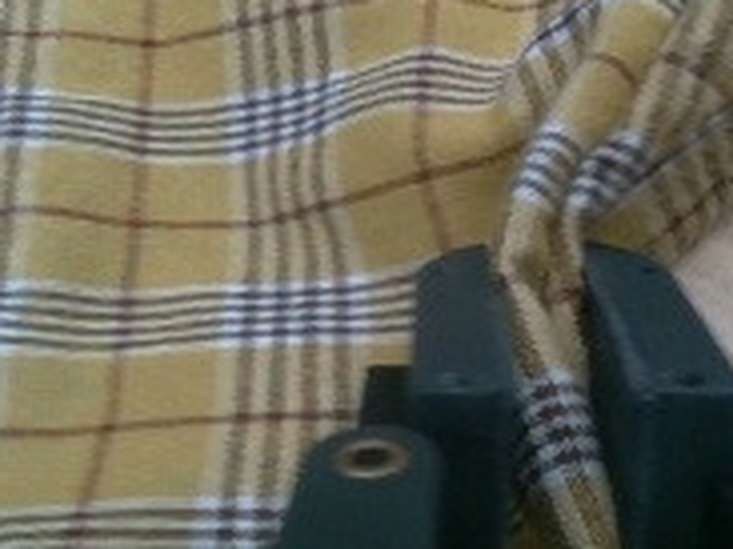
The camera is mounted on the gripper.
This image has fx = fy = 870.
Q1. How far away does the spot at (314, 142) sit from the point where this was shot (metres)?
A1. about 0.126 m

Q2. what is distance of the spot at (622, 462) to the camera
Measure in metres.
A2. about 0.075 m

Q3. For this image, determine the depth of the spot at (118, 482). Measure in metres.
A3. about 0.111 m

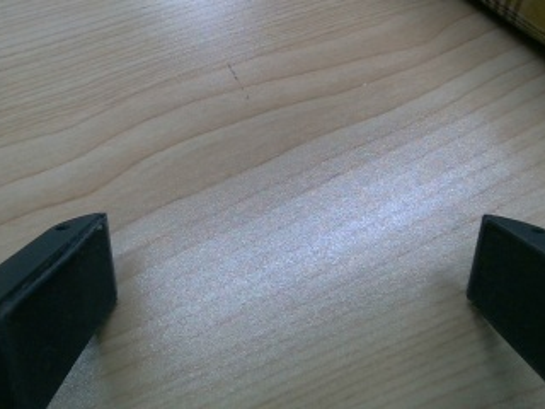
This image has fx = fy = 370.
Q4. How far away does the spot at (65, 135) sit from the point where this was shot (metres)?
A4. about 0.117 m

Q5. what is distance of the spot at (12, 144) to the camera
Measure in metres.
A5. about 0.115 m

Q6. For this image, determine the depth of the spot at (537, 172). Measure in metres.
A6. about 0.116 m

